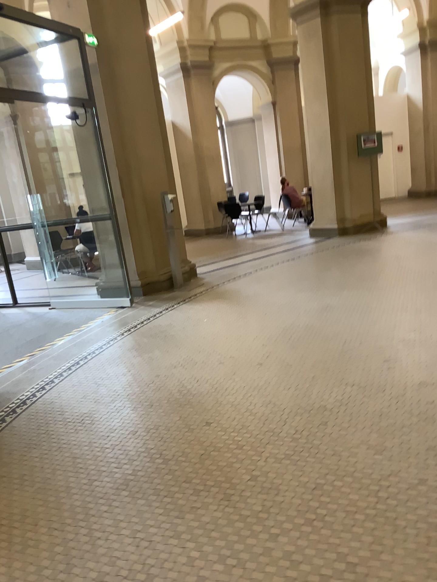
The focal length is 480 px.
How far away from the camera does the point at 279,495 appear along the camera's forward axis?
217 cm

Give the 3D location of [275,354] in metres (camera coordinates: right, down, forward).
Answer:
(0.44, 0.51, 3.79)

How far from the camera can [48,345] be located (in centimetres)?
487

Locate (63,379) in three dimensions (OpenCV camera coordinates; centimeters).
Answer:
(-126, 73, 390)

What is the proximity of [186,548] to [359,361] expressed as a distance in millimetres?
1959

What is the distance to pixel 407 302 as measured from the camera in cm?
457

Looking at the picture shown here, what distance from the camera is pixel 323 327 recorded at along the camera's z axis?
13.9 ft

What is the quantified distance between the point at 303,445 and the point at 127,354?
2.16 metres

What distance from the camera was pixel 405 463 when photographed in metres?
2.26

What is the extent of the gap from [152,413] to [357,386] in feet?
4.34

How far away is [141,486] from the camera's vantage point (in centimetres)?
238

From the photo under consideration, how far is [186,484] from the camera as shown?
234 cm

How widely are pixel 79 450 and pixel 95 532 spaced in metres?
0.75

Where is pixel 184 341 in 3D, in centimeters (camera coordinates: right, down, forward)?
(-32, 47, 440)

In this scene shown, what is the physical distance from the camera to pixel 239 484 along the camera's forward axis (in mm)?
2287

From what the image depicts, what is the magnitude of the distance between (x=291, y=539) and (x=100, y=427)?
1.53m

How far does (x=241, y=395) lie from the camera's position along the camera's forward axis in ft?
10.5

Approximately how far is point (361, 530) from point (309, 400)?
113cm
